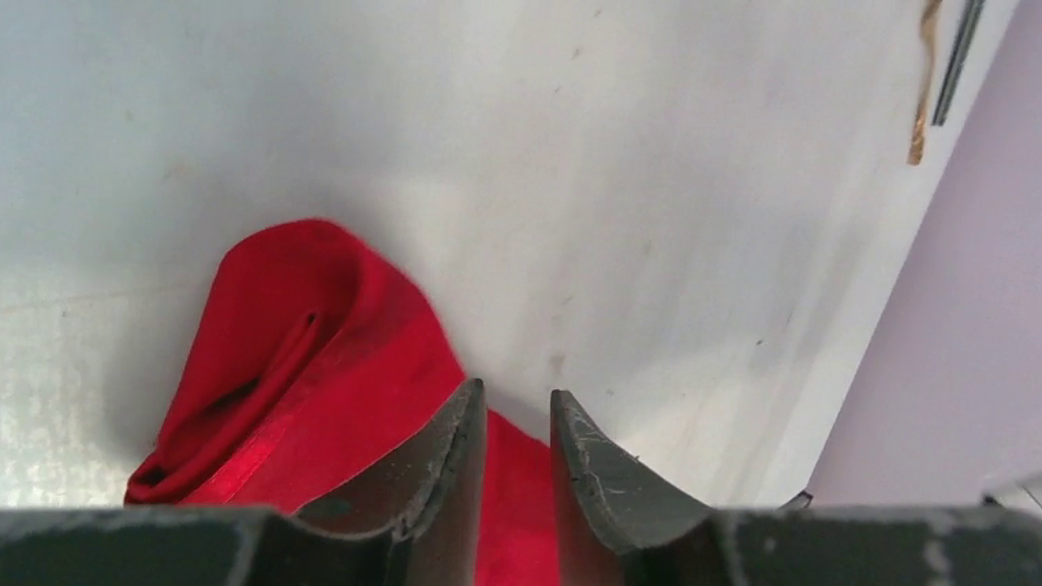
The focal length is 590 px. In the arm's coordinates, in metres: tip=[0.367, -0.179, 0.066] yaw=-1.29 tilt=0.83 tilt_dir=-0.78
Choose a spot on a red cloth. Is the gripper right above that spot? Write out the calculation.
Red cloth: at (321, 374)
Going straight down, the gripper lands at: (400, 330)
Gap right in the picture ≈ -0.028 m
Gap up in the picture ≈ -0.003 m
Picture right, in the arm's axes = (cos(yaw), sin(yaw)) = (cos(-1.29), sin(-1.29)) = (0.277, -0.961)
Picture up, in the arm's axes = (-sin(yaw), cos(yaw)) = (0.961, 0.277)
Move = gap right × picture right + gap up × picture up = -0.028 × (0.277, -0.961) + (-0.003) × (0.961, 0.277) = (-0.011, 0.026) m
New position = tip + move = (0.367, -0.179) + (-0.011, 0.026) = (0.356, -0.153) m
Distance to move = √((-0.011)² + 0.026²) = 0.028 m
Lined up (within 0.02 m)? 0.028 ≥ 0.02, so no
